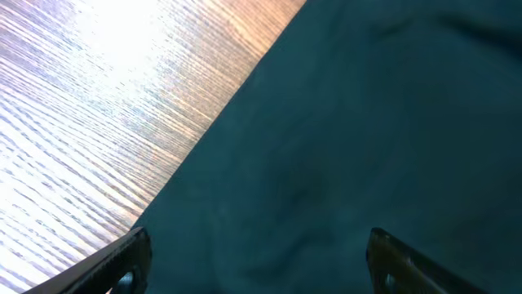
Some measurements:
<question>In the left-right direction, how far is the cloth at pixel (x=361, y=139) from the fingers (millimetres)?</question>
<answer>82 mm right.</answer>
